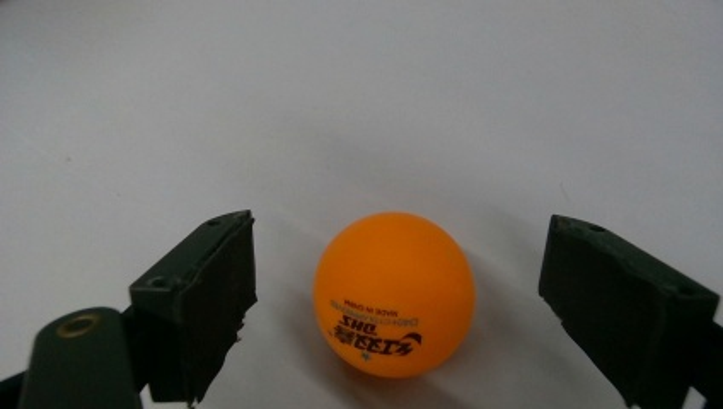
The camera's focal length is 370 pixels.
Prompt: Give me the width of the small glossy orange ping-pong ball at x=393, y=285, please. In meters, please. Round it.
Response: Around 0.04 m

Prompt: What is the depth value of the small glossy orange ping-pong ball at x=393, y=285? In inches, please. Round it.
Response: Around 3 in

